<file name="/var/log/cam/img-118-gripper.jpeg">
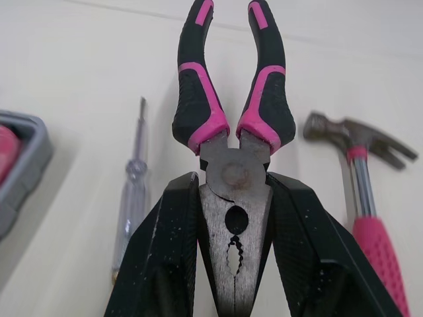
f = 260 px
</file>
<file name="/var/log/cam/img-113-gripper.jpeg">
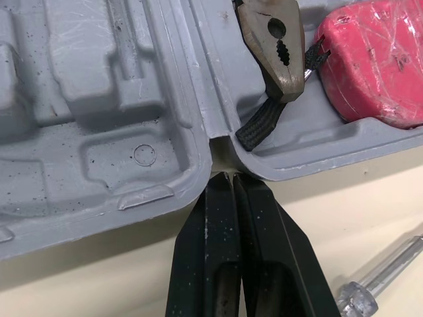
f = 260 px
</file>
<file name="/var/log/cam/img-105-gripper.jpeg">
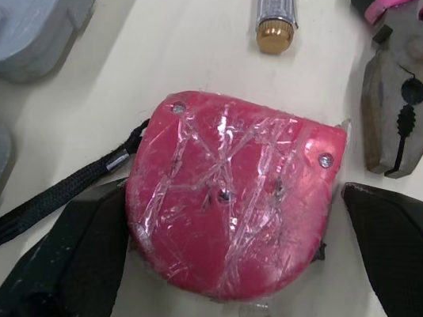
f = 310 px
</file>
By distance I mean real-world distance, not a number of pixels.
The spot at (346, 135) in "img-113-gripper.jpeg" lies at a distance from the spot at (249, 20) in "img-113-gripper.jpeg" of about 0.054m.
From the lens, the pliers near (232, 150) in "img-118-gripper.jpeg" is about 0.094m away.
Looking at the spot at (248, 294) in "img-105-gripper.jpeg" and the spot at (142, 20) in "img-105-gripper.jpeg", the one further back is the spot at (142, 20) in "img-105-gripper.jpeg".
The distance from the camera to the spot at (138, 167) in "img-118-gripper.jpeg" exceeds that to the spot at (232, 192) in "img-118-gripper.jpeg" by 0.076m.
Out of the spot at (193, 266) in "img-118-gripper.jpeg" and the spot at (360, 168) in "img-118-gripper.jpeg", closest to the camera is the spot at (193, 266) in "img-118-gripper.jpeg".
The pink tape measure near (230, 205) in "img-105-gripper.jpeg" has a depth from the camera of 0.081m.
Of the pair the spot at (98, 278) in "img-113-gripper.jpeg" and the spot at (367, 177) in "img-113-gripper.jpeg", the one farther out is the spot at (367, 177) in "img-113-gripper.jpeg".
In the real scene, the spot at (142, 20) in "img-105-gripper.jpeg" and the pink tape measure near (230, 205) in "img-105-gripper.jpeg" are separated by 0.079m, point to point.
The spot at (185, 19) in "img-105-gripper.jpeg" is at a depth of 0.117m.
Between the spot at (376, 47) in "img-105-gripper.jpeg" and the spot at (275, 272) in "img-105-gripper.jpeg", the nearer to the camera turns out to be the spot at (275, 272) in "img-105-gripper.jpeg".
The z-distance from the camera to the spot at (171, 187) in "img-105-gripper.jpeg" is 0.082m.
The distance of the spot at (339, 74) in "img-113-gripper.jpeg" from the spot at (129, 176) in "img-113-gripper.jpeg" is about 0.090m.
